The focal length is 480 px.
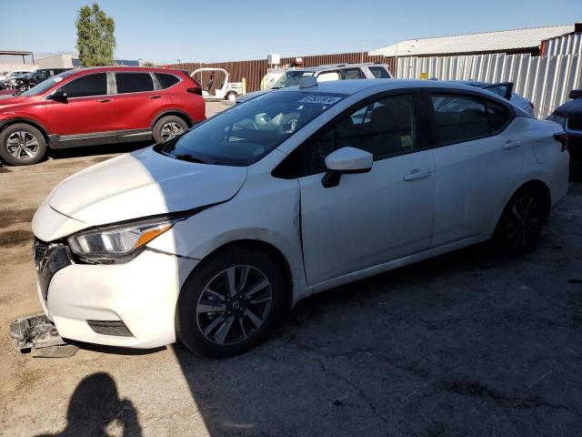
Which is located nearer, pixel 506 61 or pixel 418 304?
pixel 418 304

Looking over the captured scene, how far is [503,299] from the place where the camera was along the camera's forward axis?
3.66 m

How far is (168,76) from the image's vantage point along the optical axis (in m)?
10.1

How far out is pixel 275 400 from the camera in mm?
2572

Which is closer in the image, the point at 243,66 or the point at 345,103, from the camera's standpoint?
the point at 345,103

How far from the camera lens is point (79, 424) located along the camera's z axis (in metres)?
2.42

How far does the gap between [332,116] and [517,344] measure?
1.88m

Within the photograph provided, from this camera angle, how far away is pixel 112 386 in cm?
270

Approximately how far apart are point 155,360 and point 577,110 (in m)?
6.77

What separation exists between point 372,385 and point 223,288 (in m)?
1.00

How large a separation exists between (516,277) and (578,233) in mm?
1552

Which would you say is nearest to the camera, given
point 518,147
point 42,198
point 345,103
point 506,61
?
point 345,103

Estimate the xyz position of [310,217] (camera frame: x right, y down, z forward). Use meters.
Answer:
(0.12, -0.01, 2.99)

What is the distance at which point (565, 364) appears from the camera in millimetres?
2848

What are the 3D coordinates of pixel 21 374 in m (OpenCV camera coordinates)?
(-1.58, 0.91, 2.82)

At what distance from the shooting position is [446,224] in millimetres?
3670

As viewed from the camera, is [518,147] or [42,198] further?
[42,198]

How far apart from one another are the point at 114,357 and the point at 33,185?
5.49 meters

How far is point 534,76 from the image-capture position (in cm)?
1229

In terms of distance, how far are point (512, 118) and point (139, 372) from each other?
11.6ft

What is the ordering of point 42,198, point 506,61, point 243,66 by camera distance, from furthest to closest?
point 243,66
point 506,61
point 42,198

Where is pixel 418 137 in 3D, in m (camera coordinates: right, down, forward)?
(0.94, -0.60, 3.53)

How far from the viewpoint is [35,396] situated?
2.63 metres
